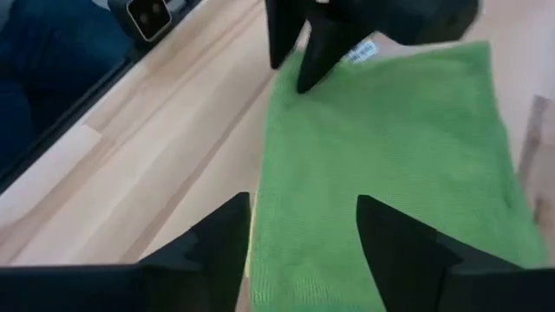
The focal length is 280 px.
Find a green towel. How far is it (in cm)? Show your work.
Pixel: (391, 148)
Edges: (258, 185), (515, 172)
Size in pixels = sqrt((515 - 258)**2 + (185 - 172)**2) = 257 px
True size ~ 19.5 cm
Depth = focal length * true size / size in pixels = 280 * 19.5 / 257 = 21.2 cm
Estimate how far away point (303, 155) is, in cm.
23.0
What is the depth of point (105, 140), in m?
0.256
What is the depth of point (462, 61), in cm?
25.5
